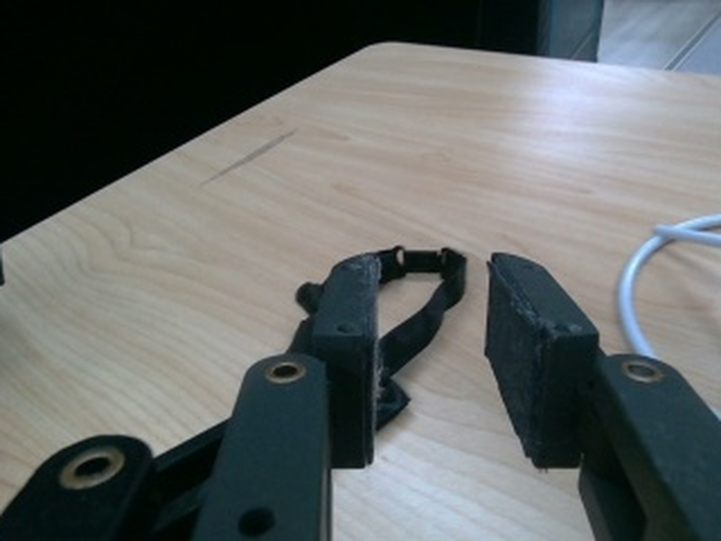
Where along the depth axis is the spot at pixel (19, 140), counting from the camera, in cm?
85.9
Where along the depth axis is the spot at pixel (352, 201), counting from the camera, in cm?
29.7
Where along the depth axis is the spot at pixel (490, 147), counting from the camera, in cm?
31.7
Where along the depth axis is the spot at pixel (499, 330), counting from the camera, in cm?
9.3
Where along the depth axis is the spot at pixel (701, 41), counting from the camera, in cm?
195.2
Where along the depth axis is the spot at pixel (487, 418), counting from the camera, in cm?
17.5
